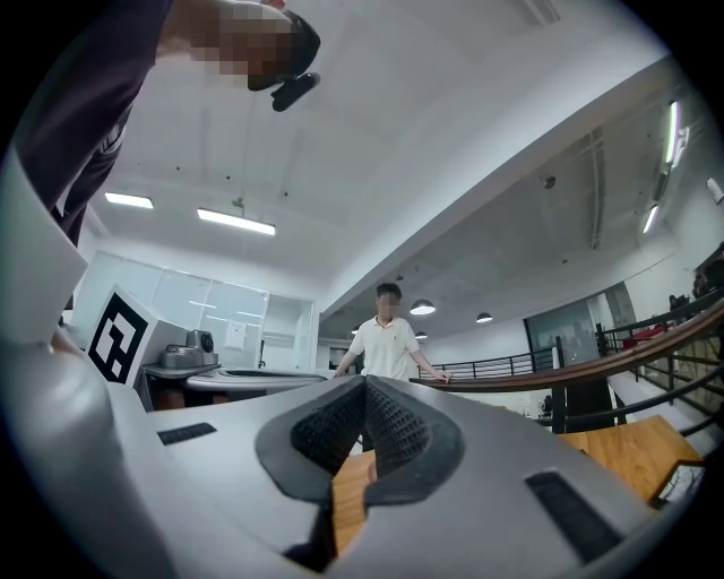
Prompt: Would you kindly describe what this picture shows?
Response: This is a fisheye view of a white-walled indoor space, with grey gripper jaws in front, a person in dark clothing at the upper left, and a person in a white shirt standing by a railing further back.

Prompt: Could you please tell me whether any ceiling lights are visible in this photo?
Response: Yes, there are ceiling lights in view.

Prompt: Report the depth value at point (259,199). (Unit: meters)
Response: 2.85

Prompt: The white shirt near (388,339) and point (510,244): which is further from the camera?
Response: point (510,244)

Prompt: Relative to point (332,158), how far back does point (508,268) sit, in meters?
Response: 1.80

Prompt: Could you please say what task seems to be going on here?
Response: It isn't clear which task is under way, as the gripper doesn't appear to be holding anything.

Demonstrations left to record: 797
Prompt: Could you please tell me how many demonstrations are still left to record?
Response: There are 797 demonstrations left to record.

